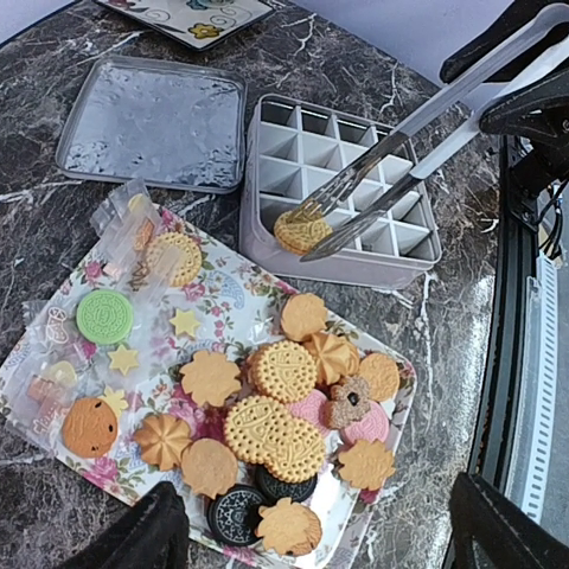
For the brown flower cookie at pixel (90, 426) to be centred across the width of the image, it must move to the right.
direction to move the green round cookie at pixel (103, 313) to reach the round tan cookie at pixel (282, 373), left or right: right
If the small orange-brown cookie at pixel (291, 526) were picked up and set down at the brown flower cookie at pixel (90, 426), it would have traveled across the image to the left.
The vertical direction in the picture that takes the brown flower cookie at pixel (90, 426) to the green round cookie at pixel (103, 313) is up.
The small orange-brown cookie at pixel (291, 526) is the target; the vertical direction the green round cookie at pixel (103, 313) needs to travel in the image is down.
